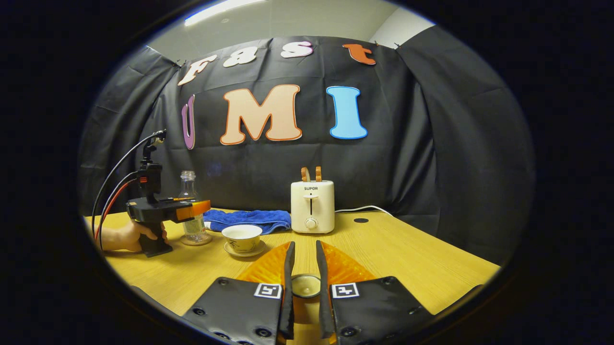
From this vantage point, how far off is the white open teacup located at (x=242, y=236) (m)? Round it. approximately 0.27 m
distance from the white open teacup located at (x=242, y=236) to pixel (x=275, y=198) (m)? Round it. approximately 0.38 m
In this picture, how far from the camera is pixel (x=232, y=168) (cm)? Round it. approximately 63 cm
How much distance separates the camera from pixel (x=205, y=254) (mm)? approximately 234 mm
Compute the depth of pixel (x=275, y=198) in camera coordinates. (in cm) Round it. approximately 65 cm
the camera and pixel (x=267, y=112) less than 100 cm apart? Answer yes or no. yes
